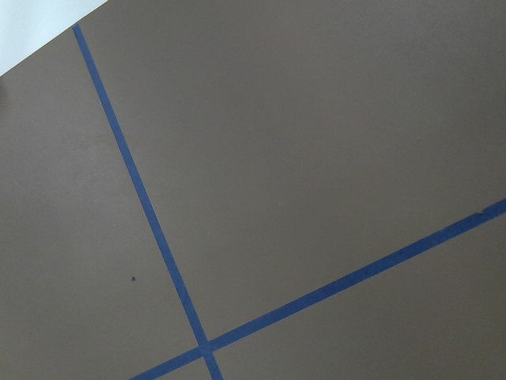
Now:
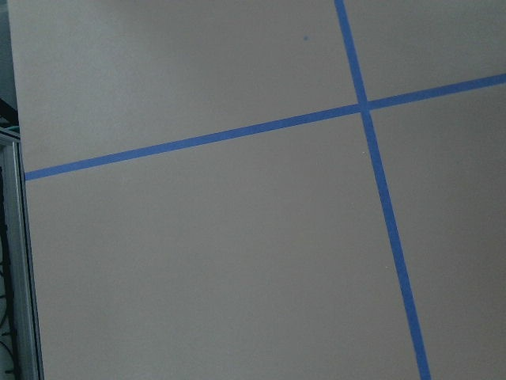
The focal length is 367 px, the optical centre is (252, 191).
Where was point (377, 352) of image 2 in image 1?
out of view
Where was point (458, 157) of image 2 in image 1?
out of view
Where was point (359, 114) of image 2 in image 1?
[202, 359]
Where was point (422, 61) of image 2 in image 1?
[253, 281]
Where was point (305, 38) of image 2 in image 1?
[131, 280]
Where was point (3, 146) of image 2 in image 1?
out of view
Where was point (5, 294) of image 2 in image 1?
out of view
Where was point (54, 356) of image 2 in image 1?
out of view
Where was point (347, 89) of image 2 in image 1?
[184, 330]
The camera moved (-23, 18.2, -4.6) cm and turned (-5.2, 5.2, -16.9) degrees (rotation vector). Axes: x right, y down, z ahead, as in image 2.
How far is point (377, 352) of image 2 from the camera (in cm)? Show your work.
Same point in image 1: out of view, so can't triangulate
Depth by eye ≈ 36.5 cm
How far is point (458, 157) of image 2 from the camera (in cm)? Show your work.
Same point in image 1: out of view, so can't triangulate
Depth by eye ≈ 37.5 cm
